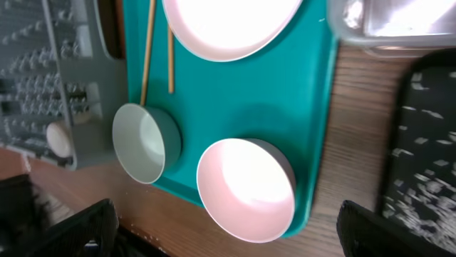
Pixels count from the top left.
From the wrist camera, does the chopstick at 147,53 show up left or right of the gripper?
left
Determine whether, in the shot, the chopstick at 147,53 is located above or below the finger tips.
above
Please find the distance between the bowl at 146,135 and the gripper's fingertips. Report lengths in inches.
12.8in
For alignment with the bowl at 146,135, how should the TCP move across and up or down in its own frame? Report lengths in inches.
5.4in left and 4.1in down
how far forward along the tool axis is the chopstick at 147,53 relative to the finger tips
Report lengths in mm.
292mm
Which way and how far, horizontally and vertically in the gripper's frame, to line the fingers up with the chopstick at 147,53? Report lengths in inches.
4.8in left and 1.1in up
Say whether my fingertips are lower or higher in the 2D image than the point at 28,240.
higher
